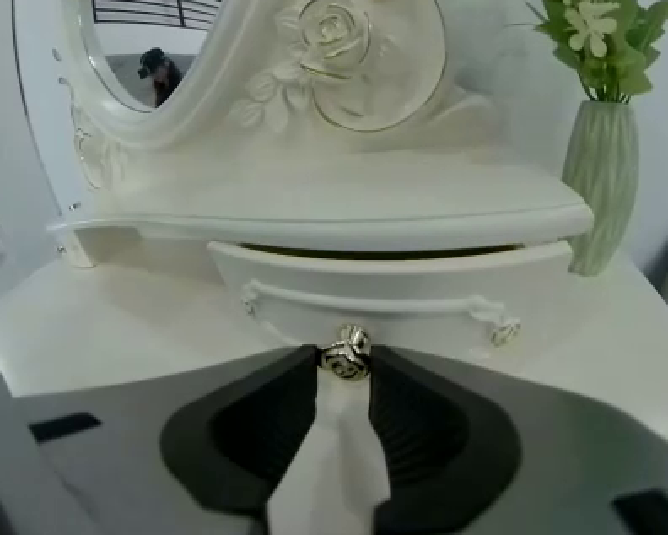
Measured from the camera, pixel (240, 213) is 13 cm away.
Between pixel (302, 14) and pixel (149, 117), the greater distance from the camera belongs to pixel (149, 117).
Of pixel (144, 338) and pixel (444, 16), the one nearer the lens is pixel (444, 16).
